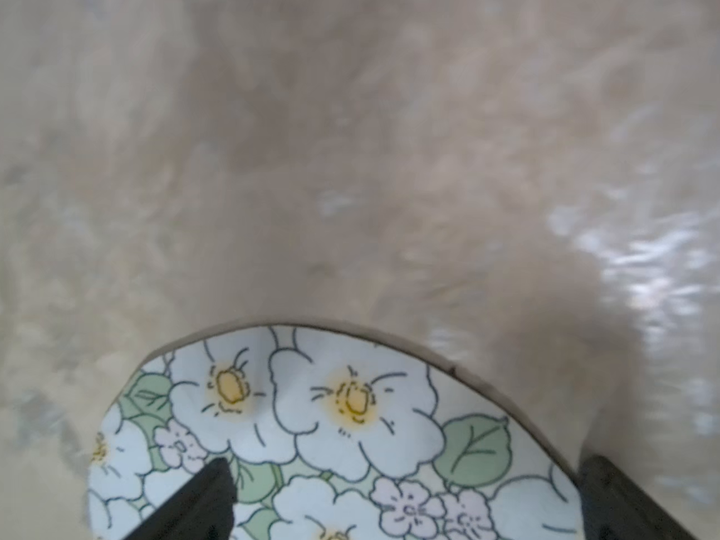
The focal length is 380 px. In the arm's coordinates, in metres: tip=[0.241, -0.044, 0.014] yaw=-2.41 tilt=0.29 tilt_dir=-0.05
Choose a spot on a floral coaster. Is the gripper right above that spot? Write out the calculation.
Floral coaster: at (408, 502)
Where the gripper would land: (415, 464)
Error right in the image ≈ -0.001 m
Error up in the image ≈ -0.012 m
Image right, in the arm's axes = (cos(yaw), sin(yaw)) = (cos(-2.41), sin(-2.41)) = (-0.744, -0.668)
Image up, in the arm's axes = (-sin(yaw), cos(yaw)) = (0.668, -0.744)
Move = error right · image right + error up · image up = -0.001 · (-0.744, -0.668) + (-0.012) · (0.668, -0.744) = (-0.007, 0.010) m
Target = tip + move = (0.241, -0.044) + (-0.007, 0.010) = (0.234, -0.034) m
Distance to move = √((-0.007)² + 0.010²) = 0.012 m
Lined up (within 0.02 m)? 0.012 < 0.02, so yes
